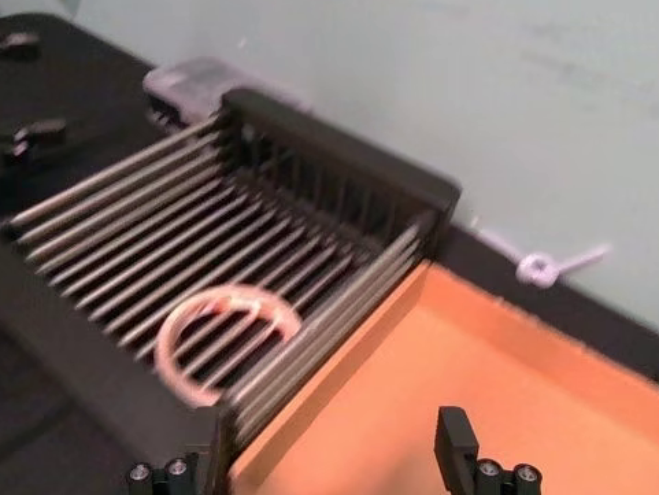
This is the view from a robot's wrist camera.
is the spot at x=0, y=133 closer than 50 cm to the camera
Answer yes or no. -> yes
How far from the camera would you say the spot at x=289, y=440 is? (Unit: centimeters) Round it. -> 31
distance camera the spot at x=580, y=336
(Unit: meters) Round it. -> 0.39
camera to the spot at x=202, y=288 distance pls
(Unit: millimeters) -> 389
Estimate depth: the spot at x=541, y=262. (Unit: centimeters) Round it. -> 44
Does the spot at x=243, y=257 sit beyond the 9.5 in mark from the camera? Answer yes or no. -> yes
